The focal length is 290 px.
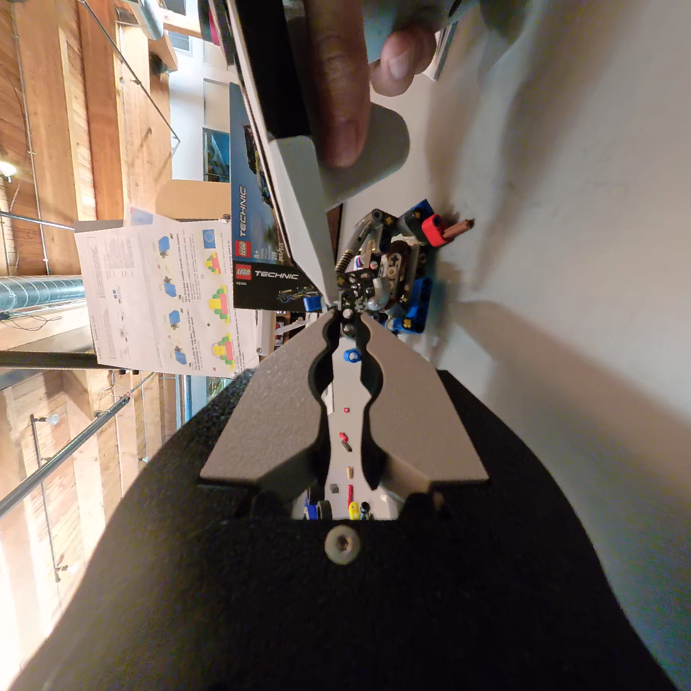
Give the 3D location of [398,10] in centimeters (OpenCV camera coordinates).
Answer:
(2.1, -13.1, 11.4)

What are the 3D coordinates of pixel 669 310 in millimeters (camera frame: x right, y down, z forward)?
(76, -8, 68)

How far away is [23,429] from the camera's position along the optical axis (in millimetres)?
3282

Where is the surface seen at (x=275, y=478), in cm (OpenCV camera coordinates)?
(-1.6, 3.0, 6.5)

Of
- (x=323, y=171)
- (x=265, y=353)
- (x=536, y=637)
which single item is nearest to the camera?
(x=536, y=637)

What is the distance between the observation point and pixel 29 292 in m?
2.327

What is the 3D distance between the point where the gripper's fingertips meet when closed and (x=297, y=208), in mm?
59

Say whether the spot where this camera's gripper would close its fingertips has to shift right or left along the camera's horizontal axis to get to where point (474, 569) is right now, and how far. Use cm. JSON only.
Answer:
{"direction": "right", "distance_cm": 2.1}

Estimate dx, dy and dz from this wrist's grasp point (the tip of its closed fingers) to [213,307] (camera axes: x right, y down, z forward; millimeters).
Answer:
(-240, -55, 375)

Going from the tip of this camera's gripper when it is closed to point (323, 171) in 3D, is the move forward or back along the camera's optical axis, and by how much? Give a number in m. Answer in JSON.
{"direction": "back", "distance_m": 0.038}

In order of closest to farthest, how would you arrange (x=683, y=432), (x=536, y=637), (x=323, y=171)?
(x=536, y=637) < (x=683, y=432) < (x=323, y=171)

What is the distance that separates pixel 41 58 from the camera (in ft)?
10.114

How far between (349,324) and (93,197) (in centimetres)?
617.9

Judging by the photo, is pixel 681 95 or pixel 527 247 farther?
pixel 527 247

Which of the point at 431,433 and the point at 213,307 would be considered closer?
the point at 431,433

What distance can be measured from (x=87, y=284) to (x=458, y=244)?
77.5 cm

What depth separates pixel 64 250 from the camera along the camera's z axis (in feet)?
11.694

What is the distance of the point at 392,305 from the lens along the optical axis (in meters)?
0.156

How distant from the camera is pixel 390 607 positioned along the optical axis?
0.043 metres

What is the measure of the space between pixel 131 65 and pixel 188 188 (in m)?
7.052

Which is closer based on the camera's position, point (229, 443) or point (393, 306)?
point (229, 443)

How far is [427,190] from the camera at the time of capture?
0.177 metres

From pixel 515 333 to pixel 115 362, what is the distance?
2.561ft

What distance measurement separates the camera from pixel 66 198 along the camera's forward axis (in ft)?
11.389

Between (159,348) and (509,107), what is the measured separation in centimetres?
64.9

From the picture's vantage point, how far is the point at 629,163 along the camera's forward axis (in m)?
0.076

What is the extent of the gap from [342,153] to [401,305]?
79 mm
